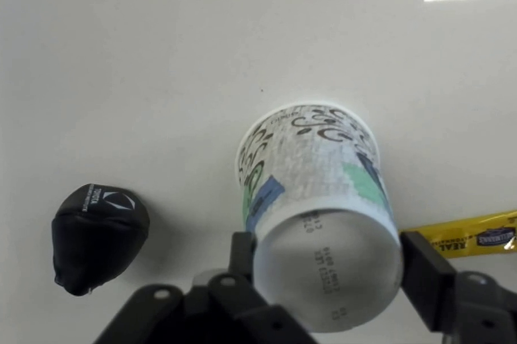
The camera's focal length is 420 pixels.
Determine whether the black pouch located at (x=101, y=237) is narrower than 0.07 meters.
yes
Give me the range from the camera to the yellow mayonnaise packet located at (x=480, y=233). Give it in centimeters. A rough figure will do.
27
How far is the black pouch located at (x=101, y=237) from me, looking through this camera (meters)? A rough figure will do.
0.23
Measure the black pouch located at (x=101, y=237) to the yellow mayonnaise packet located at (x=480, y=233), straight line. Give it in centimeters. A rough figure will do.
24
